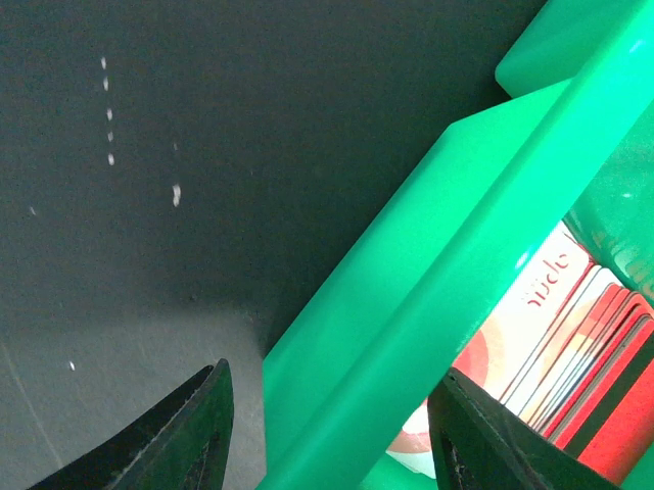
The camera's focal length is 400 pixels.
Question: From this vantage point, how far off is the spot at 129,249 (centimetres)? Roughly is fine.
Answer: Roughly 12 centimetres

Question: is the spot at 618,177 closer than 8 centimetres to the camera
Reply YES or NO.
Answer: NO

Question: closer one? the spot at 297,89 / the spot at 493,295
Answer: The spot at 493,295

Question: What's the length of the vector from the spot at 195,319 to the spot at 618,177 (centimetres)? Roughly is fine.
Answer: Roughly 13 centimetres

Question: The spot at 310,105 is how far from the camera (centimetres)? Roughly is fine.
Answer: Roughly 12 centimetres

